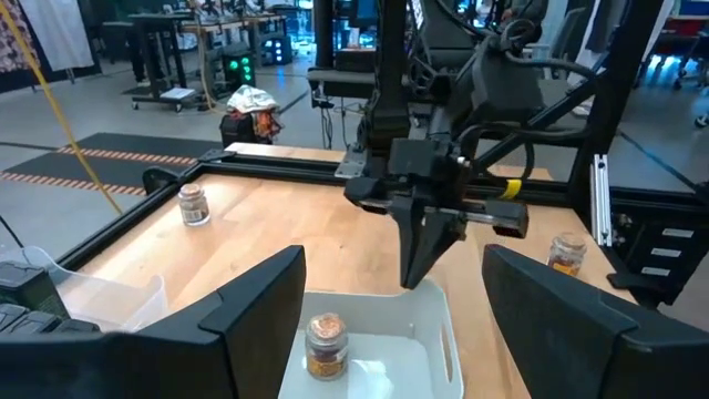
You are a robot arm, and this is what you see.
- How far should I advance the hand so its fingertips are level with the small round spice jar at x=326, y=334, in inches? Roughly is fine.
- 7 in
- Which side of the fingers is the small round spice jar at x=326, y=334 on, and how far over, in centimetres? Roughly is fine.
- Left 4 cm
